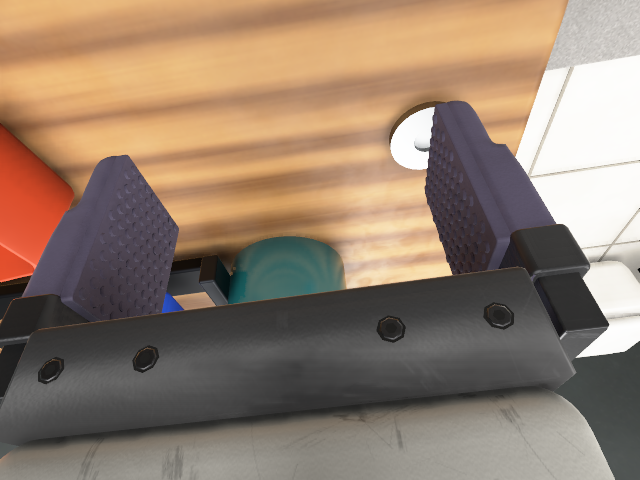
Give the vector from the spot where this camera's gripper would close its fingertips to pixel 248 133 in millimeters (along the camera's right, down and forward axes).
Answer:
(-49, -66, 181)

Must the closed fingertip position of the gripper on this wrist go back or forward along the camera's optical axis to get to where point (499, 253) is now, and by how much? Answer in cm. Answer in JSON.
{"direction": "back", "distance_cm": 4.6}

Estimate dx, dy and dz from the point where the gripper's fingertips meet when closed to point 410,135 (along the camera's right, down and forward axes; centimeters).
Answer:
(8.6, -6.5, 18.4)

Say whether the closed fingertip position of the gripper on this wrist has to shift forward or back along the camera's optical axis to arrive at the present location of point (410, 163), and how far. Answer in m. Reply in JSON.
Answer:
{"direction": "forward", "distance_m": 0.208}

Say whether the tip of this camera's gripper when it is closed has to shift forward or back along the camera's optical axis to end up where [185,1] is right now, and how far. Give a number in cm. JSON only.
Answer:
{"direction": "forward", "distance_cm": 10.3}

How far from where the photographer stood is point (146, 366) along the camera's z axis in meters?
0.065

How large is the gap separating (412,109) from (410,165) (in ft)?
0.178

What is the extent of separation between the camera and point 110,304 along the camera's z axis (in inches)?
3.90

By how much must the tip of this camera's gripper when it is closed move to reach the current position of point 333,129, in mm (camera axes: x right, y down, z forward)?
(22, -70, 184)

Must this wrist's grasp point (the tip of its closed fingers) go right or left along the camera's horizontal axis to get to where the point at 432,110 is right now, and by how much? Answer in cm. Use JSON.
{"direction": "right", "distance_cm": 9.9}

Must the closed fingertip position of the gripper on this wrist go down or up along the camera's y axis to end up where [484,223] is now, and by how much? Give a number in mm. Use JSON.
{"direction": "down", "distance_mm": 19}

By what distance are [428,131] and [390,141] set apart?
1.30 inches

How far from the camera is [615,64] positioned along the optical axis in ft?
3.854

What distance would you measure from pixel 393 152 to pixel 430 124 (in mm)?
38

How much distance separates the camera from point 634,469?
2.251 meters

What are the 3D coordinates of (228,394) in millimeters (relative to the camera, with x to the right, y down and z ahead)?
(-15, 25, 60)

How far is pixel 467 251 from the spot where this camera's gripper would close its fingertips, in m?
0.063

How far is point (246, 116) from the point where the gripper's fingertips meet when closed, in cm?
19.1

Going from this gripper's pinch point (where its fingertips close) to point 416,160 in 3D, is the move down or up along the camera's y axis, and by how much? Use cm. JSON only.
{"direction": "up", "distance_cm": 4.9}

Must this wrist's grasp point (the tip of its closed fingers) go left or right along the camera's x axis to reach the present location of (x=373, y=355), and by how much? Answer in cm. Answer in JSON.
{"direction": "right", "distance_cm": 1.9}
